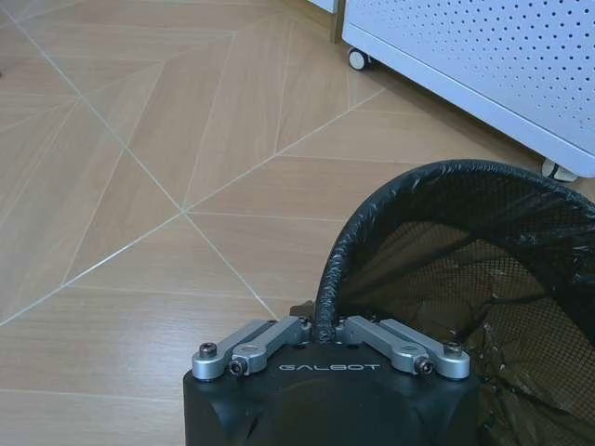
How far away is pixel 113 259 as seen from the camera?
53.0 centimetres

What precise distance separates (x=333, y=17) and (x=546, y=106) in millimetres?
505

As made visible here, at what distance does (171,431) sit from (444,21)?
0.72 m

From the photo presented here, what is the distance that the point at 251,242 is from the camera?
0.55 metres

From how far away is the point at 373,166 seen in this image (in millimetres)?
659

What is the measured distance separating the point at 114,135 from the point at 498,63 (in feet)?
2.22

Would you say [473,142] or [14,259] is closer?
[14,259]

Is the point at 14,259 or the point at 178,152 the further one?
the point at 178,152

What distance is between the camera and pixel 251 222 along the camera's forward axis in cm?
57.1

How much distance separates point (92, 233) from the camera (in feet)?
1.82

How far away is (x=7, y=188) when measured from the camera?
23.76 inches

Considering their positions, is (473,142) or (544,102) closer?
(544,102)

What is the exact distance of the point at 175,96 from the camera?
0.75 m

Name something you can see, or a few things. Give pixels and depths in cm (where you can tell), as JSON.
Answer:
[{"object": "appliance", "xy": [483, 56], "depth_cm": 58.9}, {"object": "floor", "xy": [140, 186], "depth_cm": 60.7}, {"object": "trash bin", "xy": [474, 280]}]

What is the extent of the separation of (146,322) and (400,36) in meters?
0.66

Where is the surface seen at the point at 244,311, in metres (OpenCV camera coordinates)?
(-0.073, 0.108, 0.490)

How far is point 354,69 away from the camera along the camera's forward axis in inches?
32.11

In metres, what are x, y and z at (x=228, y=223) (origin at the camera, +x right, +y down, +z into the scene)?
(-0.110, -0.011, 0.569)
